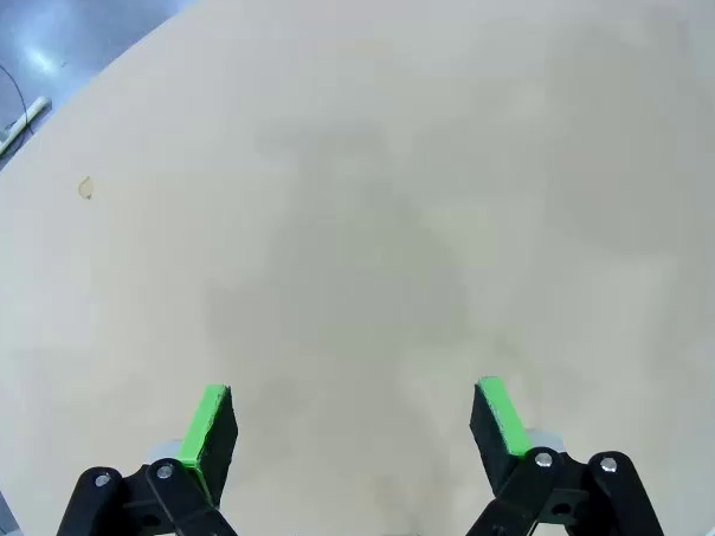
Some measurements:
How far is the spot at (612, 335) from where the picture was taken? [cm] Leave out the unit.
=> 24
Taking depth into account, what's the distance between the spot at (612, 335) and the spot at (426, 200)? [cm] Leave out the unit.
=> 15
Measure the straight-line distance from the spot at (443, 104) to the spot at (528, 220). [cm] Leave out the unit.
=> 9
